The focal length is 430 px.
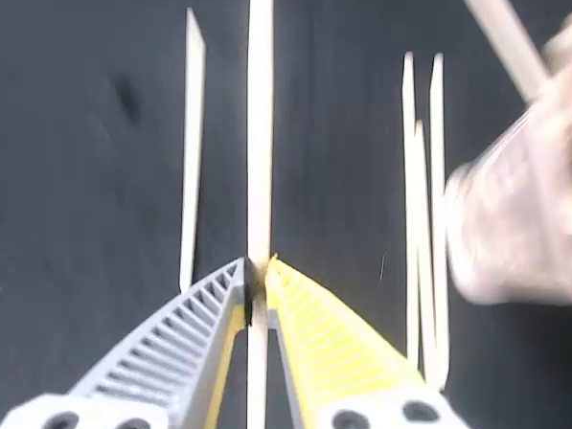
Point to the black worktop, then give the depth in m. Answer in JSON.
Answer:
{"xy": [93, 221], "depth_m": 0.346}

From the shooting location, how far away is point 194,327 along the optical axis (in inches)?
3.99

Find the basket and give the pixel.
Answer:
(523, 212)

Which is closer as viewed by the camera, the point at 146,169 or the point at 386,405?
the point at 386,405

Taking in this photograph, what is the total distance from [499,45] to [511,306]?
0.18 m

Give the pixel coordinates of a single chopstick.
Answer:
(257, 153)

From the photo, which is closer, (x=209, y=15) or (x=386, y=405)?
(x=386, y=405)

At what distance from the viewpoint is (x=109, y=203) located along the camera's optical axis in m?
0.35

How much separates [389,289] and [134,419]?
0.25 metres

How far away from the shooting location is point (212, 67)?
0.34 metres

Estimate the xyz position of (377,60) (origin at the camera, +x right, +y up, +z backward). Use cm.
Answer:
(6.7, 11.3, -32.1)

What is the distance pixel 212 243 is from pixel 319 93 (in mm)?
139

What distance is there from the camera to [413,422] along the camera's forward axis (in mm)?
74

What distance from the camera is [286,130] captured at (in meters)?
0.33

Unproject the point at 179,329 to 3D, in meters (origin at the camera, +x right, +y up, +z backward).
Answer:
(-0.024, -0.026, -0.100)

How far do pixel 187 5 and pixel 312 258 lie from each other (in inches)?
9.11

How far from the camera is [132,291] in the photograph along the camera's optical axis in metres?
0.33

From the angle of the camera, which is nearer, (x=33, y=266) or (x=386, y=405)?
(x=386, y=405)

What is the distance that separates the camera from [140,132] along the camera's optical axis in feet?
1.15

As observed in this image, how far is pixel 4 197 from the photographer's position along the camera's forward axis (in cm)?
36.3
